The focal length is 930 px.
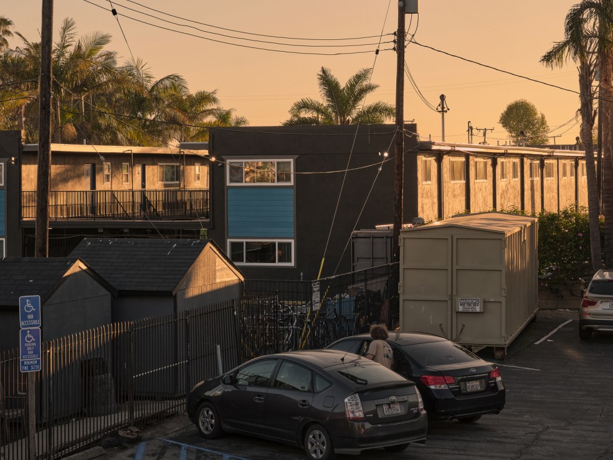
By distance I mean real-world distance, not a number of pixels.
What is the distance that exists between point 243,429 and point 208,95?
1932 inches

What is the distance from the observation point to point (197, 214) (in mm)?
39336

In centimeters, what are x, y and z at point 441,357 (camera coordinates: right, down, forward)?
(208, 196, 1434)

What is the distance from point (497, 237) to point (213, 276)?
6153 mm

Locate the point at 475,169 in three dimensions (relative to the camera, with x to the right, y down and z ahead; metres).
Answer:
(8.03, -2.86, 44.02)

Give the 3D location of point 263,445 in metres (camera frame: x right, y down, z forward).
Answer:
(-0.62, 3.08, 13.36)

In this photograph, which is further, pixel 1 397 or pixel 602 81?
pixel 602 81

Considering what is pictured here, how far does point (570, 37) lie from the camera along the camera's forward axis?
2713 centimetres

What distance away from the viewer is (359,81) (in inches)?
1865

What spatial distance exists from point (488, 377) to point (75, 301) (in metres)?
7.44

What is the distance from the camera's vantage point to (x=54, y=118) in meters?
51.3

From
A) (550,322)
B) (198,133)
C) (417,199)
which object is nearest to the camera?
(550,322)

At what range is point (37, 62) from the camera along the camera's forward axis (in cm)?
5349

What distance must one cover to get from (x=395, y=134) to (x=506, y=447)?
14166 millimetres

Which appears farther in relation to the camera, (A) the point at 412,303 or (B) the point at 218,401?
(A) the point at 412,303

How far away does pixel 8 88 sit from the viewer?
172 feet

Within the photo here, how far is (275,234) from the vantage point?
123 ft

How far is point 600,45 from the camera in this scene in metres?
27.1

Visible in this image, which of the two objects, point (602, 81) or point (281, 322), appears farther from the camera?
point (602, 81)

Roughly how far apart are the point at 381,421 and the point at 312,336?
27.4ft

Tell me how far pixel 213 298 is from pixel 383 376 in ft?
25.6

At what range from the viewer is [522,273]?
76.4 ft

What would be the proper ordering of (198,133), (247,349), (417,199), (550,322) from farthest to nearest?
(198,133)
(417,199)
(550,322)
(247,349)
